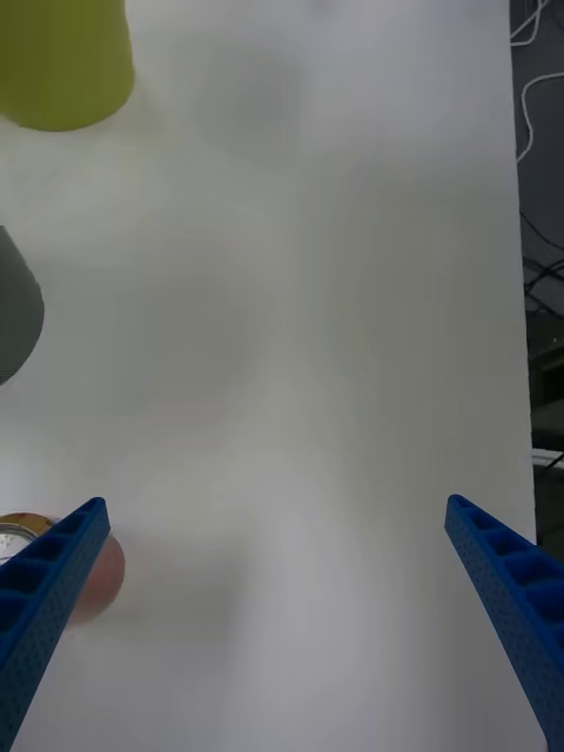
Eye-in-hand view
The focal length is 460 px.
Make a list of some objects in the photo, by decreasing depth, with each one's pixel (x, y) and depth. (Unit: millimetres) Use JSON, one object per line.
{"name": "yellow-green cup", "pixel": [65, 64], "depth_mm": 422}
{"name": "red ball", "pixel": [106, 577], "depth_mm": 290}

